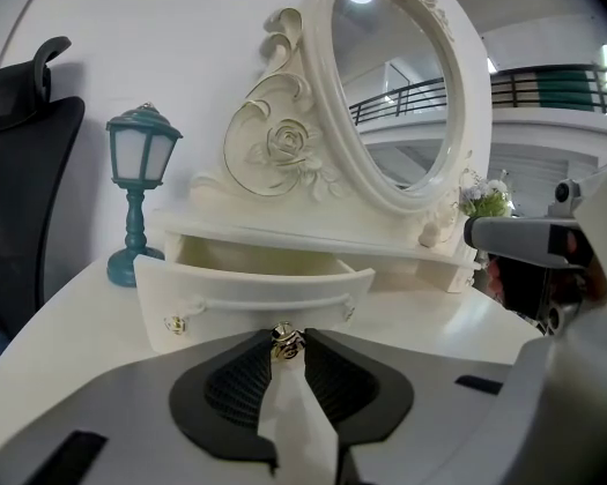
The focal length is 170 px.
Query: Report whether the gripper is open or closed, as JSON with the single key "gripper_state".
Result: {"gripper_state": "closed"}
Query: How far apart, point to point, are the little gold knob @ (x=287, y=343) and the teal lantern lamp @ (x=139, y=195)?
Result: 19.9 centimeters
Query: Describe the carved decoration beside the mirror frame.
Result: It has a raised rose with leaves and curling scrolls, with gold-toned edging.
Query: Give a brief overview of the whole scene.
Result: A robot gripper reaches toward a cream-colored vanity with an ornate oval mirror and a drawer pulled open. A teal lantern-style lamp stands on the left of the tabletop, with a black chair beside it. Flowers are visible on the right, and the mirror reflects a railing.
